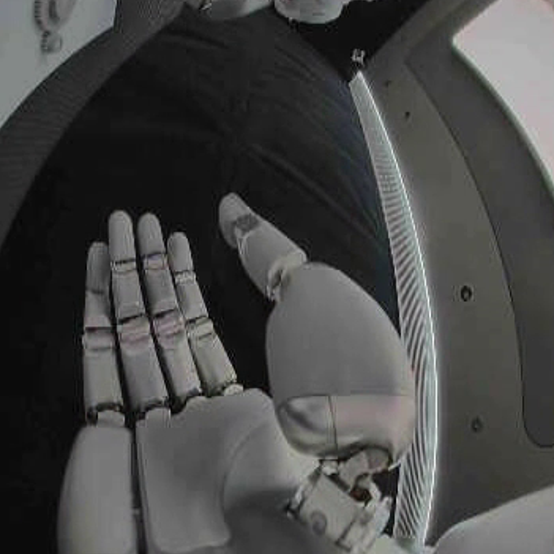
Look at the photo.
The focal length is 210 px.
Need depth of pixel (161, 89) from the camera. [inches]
23 in
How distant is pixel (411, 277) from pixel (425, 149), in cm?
81 cm
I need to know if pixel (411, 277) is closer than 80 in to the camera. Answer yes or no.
yes
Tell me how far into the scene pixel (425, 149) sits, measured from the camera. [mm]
1341 mm
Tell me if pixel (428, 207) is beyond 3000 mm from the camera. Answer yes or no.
no
